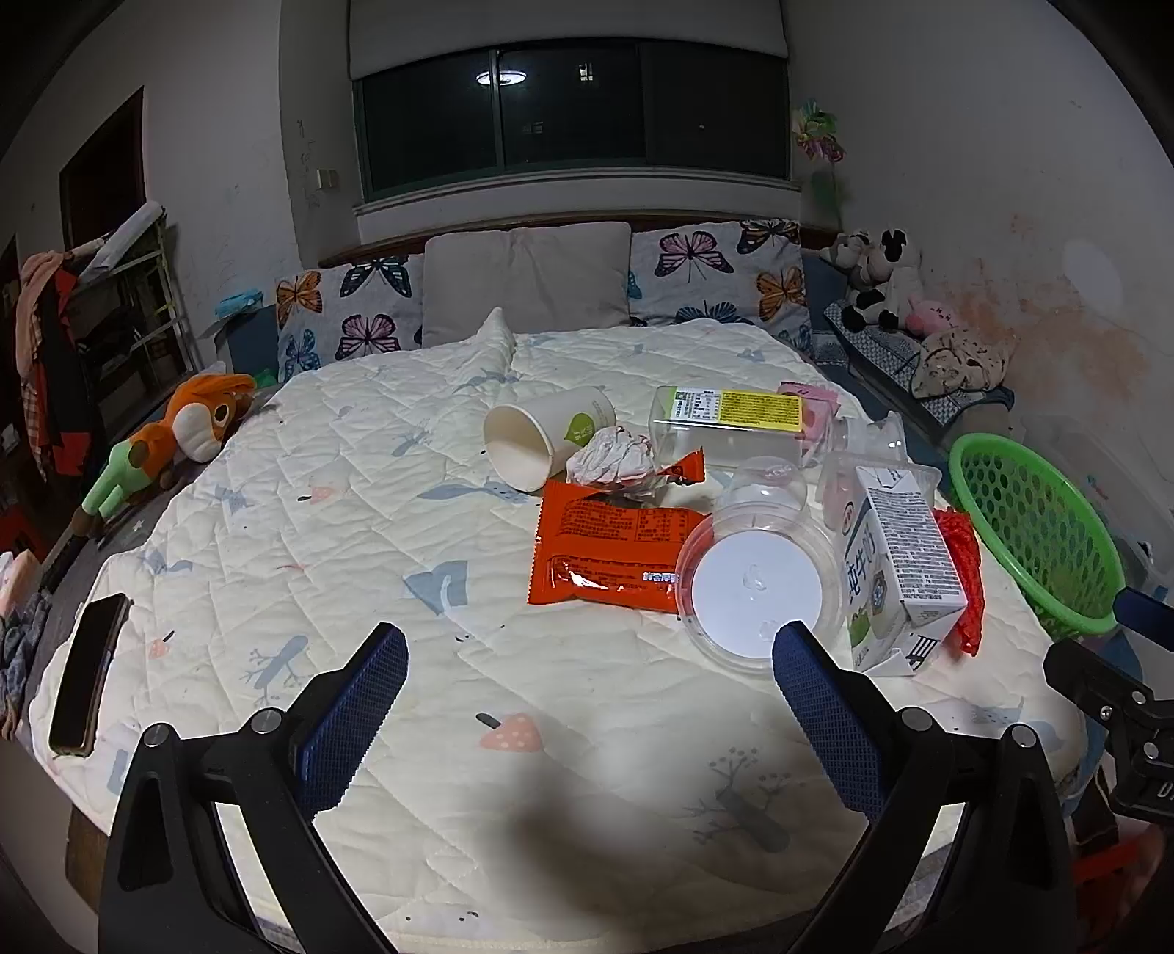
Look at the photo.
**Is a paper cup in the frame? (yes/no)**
Yes.

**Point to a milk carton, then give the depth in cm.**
(907, 566), 17 cm

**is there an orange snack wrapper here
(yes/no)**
Yes.

